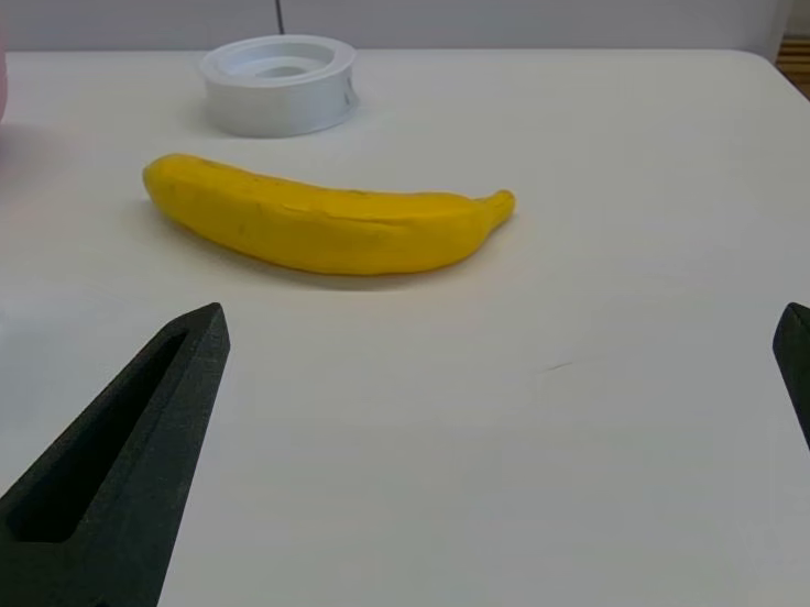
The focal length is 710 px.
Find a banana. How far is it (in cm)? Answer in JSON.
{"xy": [326, 230], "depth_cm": 34.0}
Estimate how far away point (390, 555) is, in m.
0.252
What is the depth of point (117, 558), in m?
0.086
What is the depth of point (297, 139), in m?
0.488
